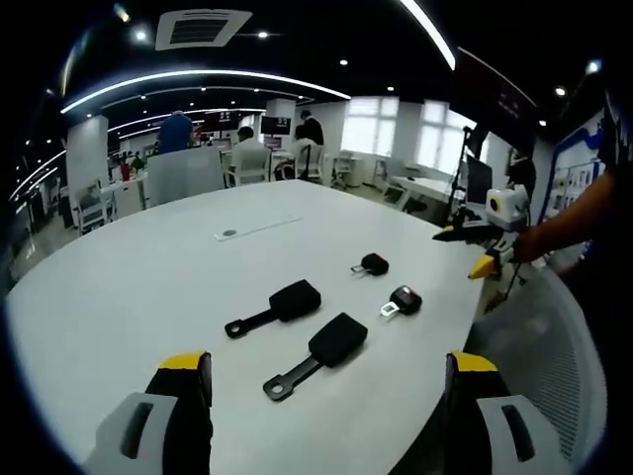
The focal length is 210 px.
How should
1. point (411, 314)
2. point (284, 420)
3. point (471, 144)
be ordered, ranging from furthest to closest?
point (471, 144) → point (411, 314) → point (284, 420)

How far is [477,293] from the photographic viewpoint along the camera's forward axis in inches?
15.84

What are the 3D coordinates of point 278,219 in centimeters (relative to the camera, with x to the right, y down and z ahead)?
(-15.6, -10.9, 65.8)

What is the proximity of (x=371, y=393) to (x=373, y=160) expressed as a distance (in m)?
5.220

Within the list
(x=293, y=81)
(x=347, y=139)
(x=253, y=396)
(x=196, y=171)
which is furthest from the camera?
(x=347, y=139)

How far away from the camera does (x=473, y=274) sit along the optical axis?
0.245 meters

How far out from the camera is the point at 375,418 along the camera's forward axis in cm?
18.3

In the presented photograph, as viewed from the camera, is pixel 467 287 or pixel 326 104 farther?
pixel 326 104

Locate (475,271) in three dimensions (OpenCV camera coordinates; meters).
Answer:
(0.211, 0.026, 0.243)

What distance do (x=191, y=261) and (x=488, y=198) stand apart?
0.620 m

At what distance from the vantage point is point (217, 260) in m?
0.422

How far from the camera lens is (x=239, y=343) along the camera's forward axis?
0.843 feet

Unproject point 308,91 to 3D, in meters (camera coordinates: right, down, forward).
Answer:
(-0.511, -4.437, 4.491)

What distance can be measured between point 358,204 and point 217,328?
0.764 metres

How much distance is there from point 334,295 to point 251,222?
38.9cm

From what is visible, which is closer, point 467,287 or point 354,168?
point 467,287

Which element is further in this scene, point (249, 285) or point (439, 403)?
point (249, 285)

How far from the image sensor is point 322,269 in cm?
43.7

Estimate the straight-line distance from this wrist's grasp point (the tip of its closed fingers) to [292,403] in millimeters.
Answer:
146

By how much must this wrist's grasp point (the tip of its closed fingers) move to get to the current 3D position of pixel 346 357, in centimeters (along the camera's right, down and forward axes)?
(2.4, 8.4, 14.4)

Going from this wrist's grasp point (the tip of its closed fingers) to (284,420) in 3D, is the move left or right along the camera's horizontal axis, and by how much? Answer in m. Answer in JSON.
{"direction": "left", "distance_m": 0.050}

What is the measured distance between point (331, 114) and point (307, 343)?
635.0 cm

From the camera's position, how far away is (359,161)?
4781mm

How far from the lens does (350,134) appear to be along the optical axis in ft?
16.066

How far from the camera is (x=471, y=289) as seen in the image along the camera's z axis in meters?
0.416

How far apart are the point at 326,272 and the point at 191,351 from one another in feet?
0.973

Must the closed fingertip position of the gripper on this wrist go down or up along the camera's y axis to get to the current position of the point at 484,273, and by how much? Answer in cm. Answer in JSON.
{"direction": "up", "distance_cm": 2.8}
